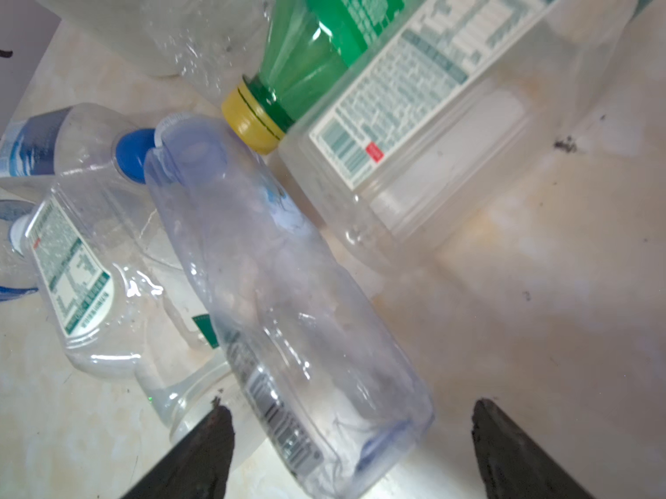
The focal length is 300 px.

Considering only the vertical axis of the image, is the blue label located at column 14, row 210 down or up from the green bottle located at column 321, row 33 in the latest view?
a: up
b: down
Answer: b
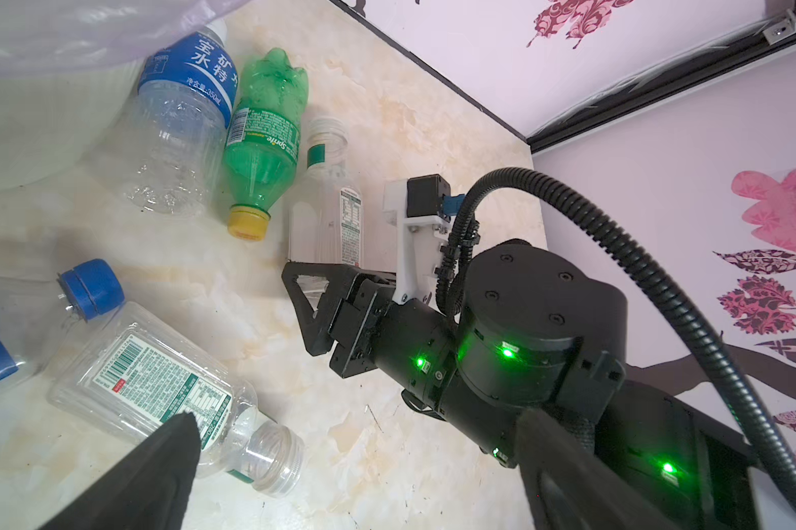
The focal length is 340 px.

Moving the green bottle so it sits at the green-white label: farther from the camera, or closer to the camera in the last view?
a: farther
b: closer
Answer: b
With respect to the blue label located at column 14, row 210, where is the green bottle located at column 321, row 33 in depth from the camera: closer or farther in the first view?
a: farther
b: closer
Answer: b
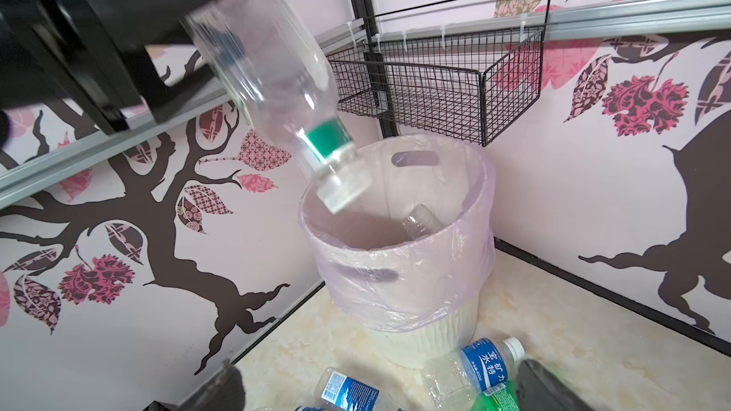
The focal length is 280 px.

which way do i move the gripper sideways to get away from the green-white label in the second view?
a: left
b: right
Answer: b
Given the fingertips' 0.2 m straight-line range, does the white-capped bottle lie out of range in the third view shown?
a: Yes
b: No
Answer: a
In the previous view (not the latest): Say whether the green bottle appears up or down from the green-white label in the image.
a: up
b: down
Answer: a
